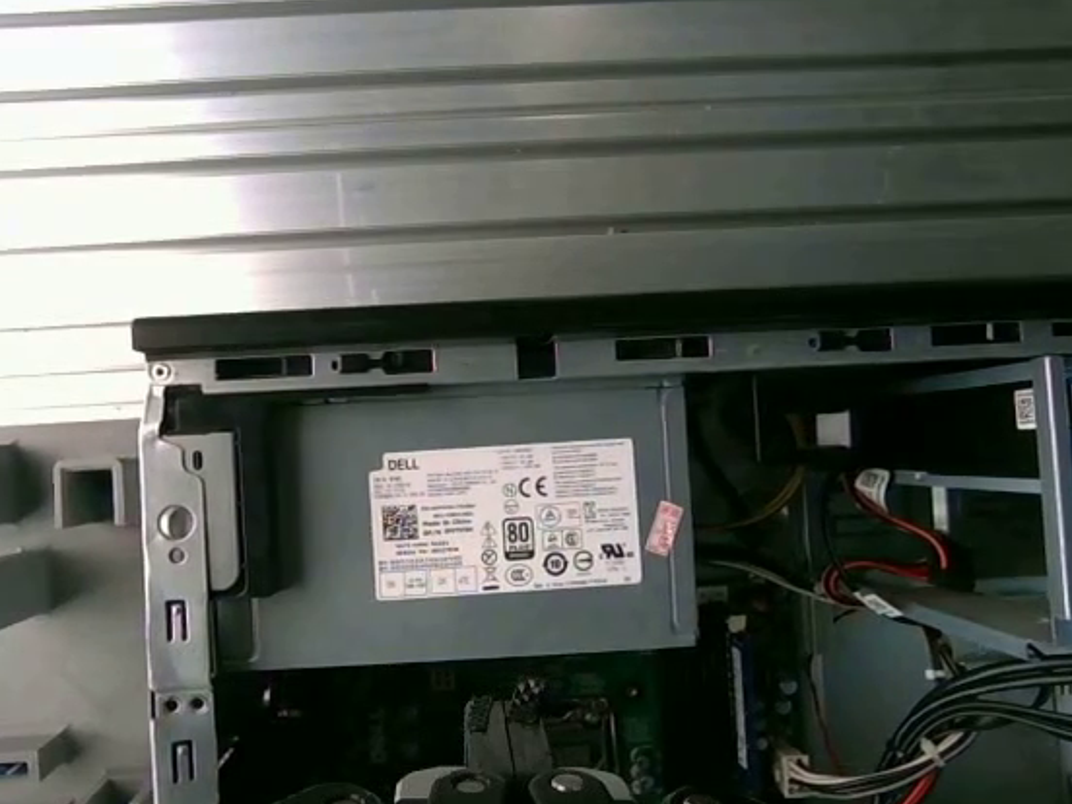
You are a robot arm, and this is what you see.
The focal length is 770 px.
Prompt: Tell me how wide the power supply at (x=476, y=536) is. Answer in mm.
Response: 77 millimeters

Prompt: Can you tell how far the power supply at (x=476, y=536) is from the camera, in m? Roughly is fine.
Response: 0.22 meters

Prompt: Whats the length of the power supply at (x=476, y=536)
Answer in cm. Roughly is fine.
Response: 12 centimeters

